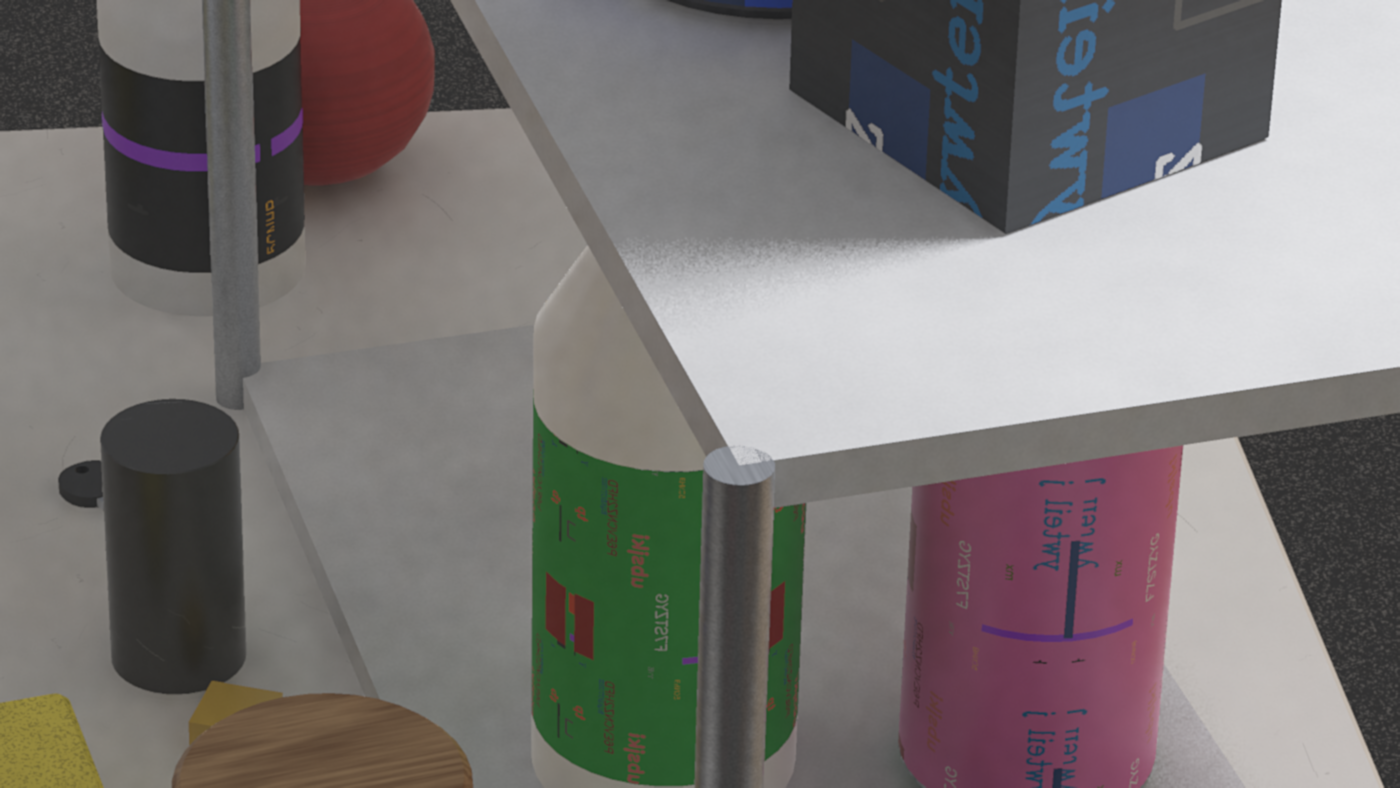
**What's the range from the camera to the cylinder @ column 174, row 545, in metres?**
1.27 meters

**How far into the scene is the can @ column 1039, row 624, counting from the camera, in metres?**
1.20 meters

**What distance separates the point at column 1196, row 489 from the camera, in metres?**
1.39 meters

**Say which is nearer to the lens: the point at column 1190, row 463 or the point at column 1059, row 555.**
the point at column 1059, row 555

